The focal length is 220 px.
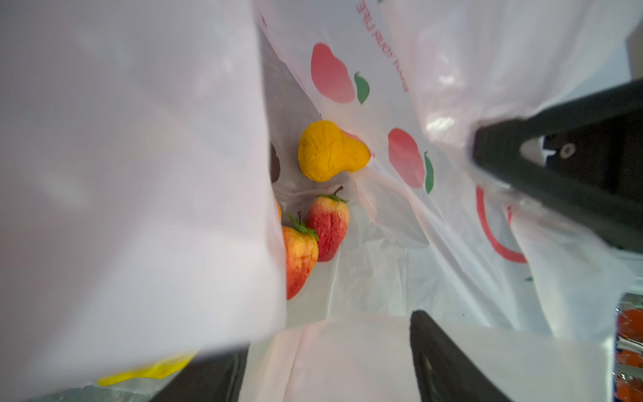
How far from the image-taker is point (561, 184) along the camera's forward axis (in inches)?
3.32

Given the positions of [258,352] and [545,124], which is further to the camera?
[258,352]

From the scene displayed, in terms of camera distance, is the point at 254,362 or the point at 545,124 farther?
the point at 254,362

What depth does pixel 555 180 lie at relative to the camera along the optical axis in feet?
0.28

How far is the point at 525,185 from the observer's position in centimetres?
8.7

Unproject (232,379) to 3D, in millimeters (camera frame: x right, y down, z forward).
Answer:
(-33, 61, 81)

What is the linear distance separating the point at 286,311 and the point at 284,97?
0.23 metres

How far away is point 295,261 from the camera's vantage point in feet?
0.71

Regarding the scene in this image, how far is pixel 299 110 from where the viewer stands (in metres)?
0.29

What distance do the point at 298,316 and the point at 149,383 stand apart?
0.14m

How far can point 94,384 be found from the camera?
0.16 metres

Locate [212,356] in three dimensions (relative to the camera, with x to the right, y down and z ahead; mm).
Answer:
(-34, 45, 69)

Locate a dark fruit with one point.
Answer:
[275,163]

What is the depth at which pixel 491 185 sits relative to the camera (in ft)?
0.32

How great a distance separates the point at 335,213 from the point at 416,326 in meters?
0.17

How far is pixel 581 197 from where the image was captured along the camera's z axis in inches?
3.27

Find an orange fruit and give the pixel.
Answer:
(279, 211)

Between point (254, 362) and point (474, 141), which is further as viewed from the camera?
point (254, 362)
